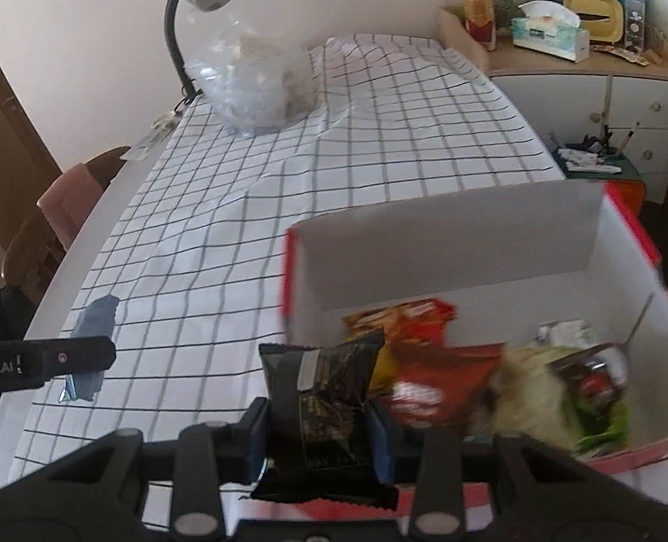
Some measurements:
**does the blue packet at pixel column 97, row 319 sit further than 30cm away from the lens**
no

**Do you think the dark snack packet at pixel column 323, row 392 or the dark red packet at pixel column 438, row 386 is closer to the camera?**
In this photo, of the dark snack packet at pixel column 323, row 392 and the dark red packet at pixel column 438, row 386, the one closer to the camera is the dark snack packet.

